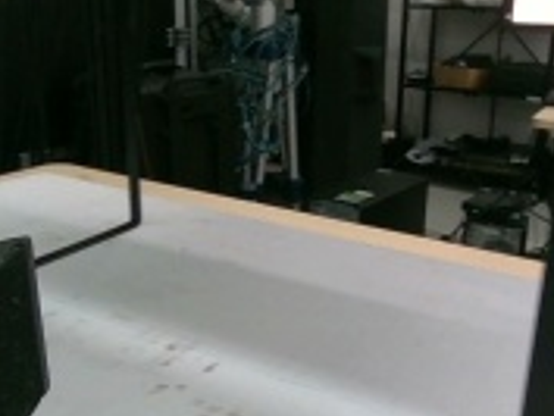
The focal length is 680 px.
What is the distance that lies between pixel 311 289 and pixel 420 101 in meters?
3.16

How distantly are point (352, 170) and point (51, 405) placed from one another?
233.6 centimetres

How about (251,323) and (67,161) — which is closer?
(251,323)

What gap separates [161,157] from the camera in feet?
6.92

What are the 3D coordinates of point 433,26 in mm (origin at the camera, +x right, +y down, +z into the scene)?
(773, -891, 3325)

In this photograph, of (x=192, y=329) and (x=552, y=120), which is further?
(x=552, y=120)

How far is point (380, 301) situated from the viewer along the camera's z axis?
43.3 cm

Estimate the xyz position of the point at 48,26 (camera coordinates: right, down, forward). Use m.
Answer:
(-0.702, -0.560, 2.141)

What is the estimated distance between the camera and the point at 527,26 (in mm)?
1615

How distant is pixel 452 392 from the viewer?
13.16 inches

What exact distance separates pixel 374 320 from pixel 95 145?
127.3 centimetres

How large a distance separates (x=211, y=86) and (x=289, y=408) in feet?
6.43

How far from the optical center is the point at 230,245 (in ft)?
1.74

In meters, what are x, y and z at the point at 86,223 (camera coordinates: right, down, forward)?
(-0.159, 0.013, 0.578)

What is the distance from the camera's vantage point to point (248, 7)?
8.844 ft

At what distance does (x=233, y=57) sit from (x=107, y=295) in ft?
7.08

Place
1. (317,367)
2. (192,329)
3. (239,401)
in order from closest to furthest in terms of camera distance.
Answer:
(239,401), (317,367), (192,329)

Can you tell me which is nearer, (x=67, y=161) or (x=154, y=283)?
(x=154, y=283)

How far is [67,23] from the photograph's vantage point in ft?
7.18

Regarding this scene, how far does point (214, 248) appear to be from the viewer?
1.707ft

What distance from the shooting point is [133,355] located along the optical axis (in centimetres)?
37.0

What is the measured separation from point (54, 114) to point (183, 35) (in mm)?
638

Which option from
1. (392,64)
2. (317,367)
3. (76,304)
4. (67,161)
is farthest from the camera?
(392,64)
